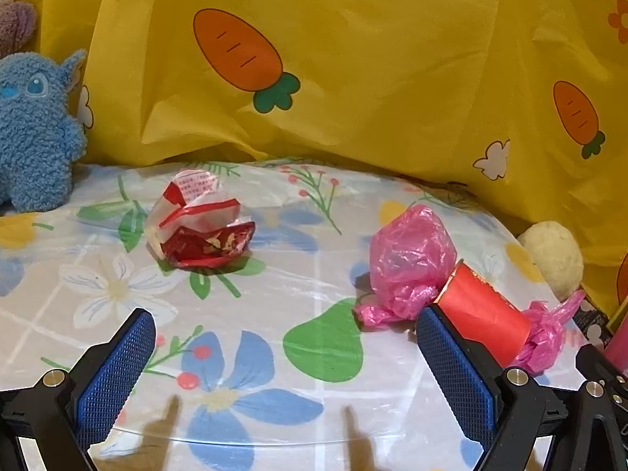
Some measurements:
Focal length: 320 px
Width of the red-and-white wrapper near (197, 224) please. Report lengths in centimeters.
8.0 centimeters
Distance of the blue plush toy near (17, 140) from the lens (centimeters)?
24.5 centimeters
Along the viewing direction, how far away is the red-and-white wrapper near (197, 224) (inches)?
9.5 inches
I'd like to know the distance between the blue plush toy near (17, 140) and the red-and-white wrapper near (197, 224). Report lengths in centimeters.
23.2 centimeters
